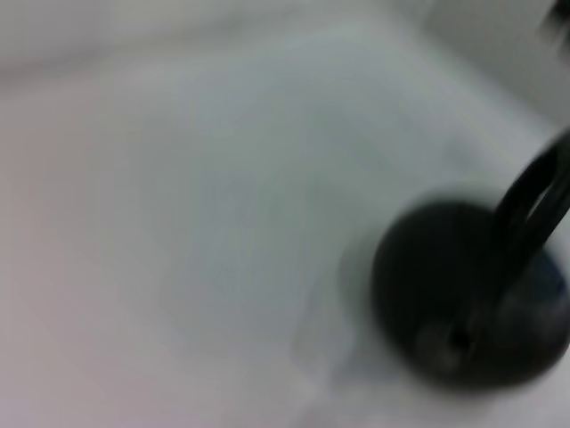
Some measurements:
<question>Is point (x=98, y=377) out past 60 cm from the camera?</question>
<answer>no</answer>
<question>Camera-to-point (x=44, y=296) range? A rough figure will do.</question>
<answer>28 cm</answer>
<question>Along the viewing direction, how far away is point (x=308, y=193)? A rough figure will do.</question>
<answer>42 cm</answer>
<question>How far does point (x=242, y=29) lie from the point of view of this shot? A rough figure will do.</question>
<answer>53 cm</answer>
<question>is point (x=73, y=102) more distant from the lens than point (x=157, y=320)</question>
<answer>yes</answer>
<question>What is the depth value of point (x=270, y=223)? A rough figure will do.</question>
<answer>38 cm</answer>
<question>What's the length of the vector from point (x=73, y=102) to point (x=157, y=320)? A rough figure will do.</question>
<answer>20 cm</answer>
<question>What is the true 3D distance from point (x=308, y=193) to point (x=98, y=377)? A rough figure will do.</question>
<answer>22 cm</answer>
